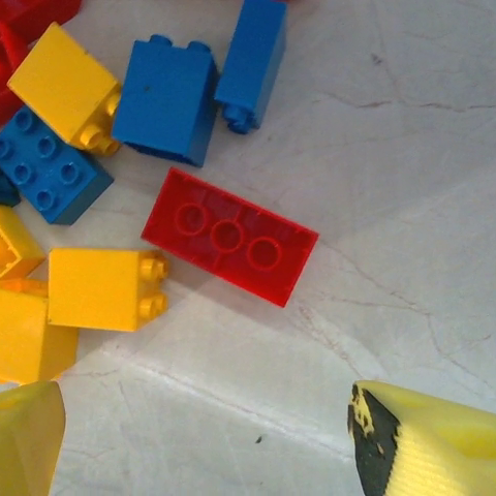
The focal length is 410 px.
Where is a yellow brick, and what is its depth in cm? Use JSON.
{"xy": [102, 289], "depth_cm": 16.0}
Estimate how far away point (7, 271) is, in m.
0.18
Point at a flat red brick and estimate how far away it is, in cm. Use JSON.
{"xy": [228, 235], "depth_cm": 16.2}
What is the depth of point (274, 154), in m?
0.18
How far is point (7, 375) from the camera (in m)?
0.17
